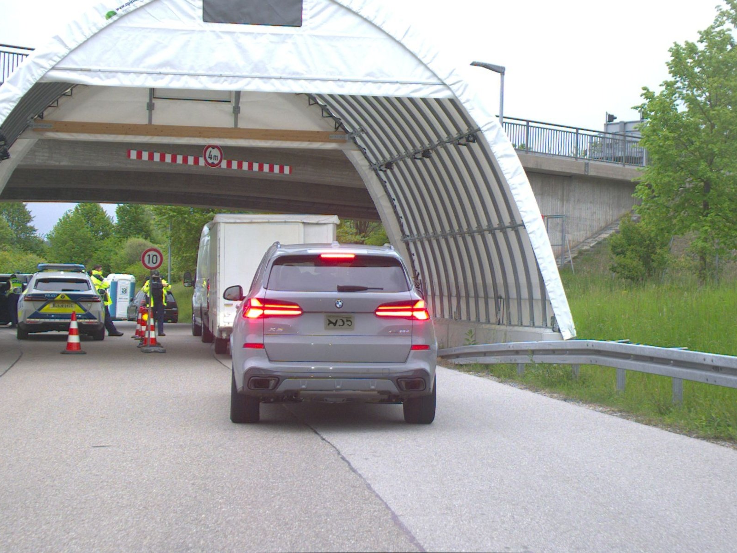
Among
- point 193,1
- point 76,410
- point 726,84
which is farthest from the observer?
point 726,84

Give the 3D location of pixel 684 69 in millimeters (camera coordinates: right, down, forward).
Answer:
(7272, -4741, 36277)

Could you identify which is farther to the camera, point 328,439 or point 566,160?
point 566,160

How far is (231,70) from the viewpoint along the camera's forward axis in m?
25.2

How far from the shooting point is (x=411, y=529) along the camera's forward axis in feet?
29.8

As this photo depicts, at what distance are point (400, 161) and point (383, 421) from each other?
753 inches

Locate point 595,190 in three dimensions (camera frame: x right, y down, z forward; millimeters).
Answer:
(8232, -3105, 57114)

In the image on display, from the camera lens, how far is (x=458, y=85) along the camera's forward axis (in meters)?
25.9

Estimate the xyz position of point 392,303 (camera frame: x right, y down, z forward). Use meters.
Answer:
(0.22, 0.24, 14.39)

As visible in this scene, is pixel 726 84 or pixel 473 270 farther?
pixel 726 84

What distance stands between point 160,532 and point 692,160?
1110 inches

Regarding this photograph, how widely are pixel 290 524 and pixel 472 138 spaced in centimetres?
1953

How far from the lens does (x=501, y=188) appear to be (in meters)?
28.4

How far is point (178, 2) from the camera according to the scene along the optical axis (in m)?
25.1

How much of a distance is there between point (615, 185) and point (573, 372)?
123ft

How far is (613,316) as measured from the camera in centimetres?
2722

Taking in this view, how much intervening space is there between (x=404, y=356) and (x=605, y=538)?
19.3 feet

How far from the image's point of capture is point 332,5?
25.5 metres

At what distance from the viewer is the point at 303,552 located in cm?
833

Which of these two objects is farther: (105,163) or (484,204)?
(105,163)

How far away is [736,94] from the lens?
117ft

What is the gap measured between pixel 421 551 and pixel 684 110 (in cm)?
2844

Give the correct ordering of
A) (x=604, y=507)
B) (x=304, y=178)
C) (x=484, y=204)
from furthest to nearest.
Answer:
(x=304, y=178), (x=484, y=204), (x=604, y=507)
